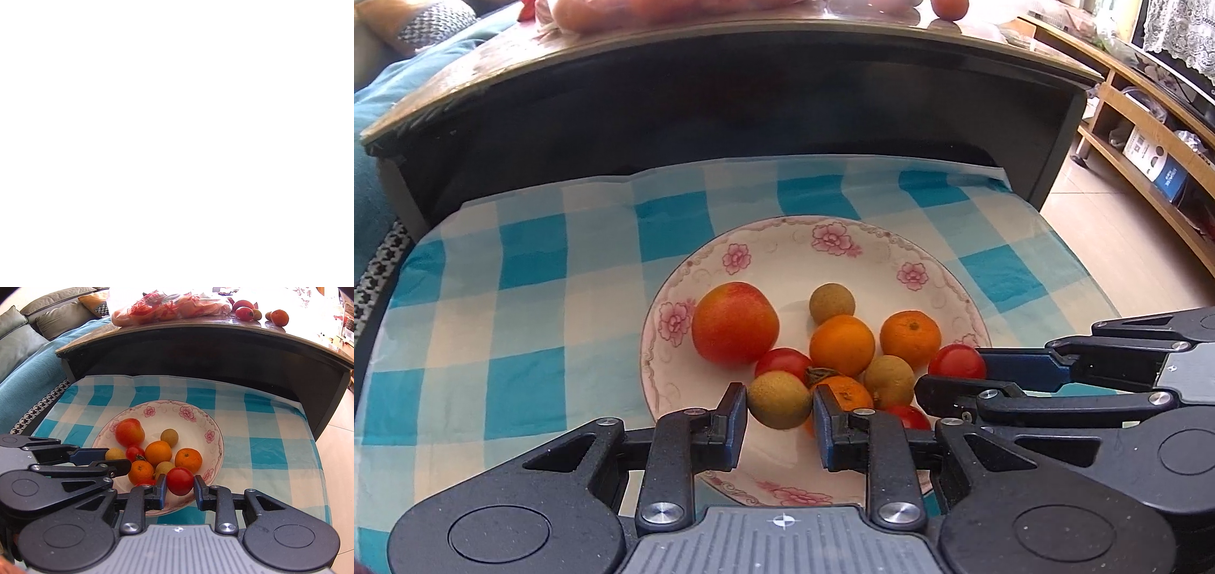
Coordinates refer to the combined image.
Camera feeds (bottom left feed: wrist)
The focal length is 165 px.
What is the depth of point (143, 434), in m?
0.228
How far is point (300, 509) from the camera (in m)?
0.152
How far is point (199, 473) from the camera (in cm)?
19.8
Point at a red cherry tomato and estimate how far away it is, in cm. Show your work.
Location: (179, 480)
Opposite edges: (180, 467), (180, 496)
Apparent size = 496 - 467 = 29 px
Actual size: about 2.5 cm
Depth = focal length * actual size / apparent size = 165 * 2.5 / 29 = 14.2 cm
